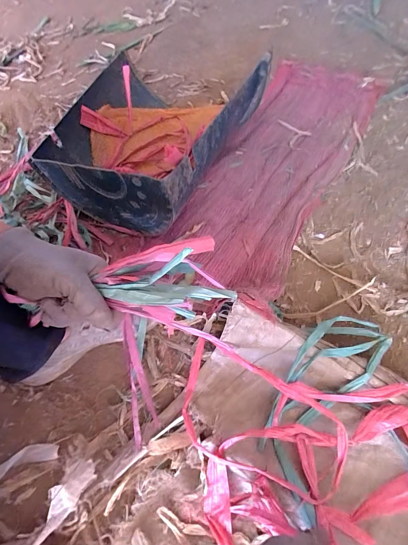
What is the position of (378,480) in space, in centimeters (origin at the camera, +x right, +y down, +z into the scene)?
(20.7, 24.6, 34.3)

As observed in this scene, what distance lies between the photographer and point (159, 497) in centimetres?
34.7

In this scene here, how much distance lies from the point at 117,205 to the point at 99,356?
0.253 meters

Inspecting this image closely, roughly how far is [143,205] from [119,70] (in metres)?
0.410

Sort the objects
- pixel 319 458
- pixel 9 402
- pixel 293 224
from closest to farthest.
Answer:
1. pixel 319 458
2. pixel 9 402
3. pixel 293 224

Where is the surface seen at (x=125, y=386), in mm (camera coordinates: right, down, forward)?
(-113, 165, 418)

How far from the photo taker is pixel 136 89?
71.6 centimetres

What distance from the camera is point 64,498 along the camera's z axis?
318 millimetres

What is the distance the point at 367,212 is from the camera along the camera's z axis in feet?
1.807

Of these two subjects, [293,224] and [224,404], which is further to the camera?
[293,224]

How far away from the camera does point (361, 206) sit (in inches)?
21.95

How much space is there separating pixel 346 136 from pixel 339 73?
9.79 inches

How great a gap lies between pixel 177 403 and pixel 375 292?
1.148 feet

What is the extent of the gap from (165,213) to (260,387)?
286mm

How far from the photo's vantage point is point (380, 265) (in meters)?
0.493

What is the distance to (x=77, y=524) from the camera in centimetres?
33.0

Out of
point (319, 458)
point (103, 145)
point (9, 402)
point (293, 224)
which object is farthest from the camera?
point (103, 145)

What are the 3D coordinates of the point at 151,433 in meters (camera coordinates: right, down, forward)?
(-0.068, 0.206, 0.372)

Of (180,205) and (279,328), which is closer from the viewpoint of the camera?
(279,328)

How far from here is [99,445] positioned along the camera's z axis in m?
0.386

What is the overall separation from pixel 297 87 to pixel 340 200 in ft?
1.287

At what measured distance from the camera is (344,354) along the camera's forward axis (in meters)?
0.382

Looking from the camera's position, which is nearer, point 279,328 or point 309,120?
point 279,328
